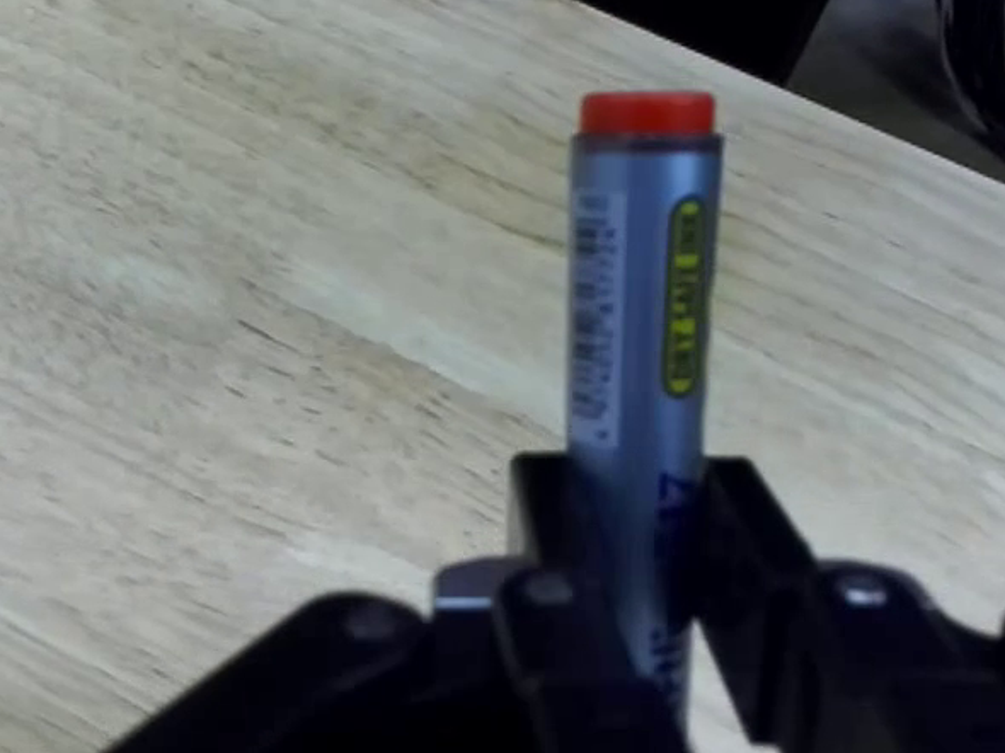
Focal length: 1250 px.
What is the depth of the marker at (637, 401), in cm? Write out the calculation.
True size ≈ 1.7 cm
Edges: (568, 397), (702, 405)
Apparent size = sqrt((702 - 568)^2 + (405 - 397)^2) = 134 px
Depth = focal length * true size / apparent size = 1250 * 1.7 / 134 = 15.9 cm
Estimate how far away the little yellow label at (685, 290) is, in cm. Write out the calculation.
True size ≈ 2.5 cm
Edges: (680, 396), (691, 199)
Apparent size = sqrt((691 - 680)^2 + (396 - 199)^2) = 197 px
Depth = focal length * true size / apparent size = 1250 * 2.5 / 197 = 15.9 cm
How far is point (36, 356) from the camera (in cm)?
33.9
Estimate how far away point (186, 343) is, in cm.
34.3
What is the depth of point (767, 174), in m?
0.375
